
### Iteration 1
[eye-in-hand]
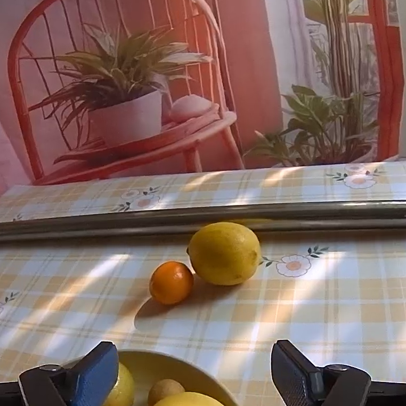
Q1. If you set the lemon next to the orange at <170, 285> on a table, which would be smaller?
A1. The orange.

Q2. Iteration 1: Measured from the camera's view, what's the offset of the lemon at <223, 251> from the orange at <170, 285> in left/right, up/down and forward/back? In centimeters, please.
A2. 4.5 centimetres right, then 2.9 centimetres up, then 0.9 centimetres back.


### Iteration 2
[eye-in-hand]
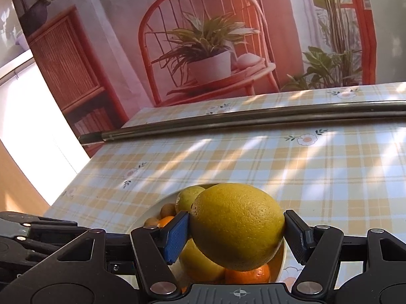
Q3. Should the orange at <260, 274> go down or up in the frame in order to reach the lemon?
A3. Up.

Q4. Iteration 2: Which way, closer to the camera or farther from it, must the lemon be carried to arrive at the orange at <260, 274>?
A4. Farther.

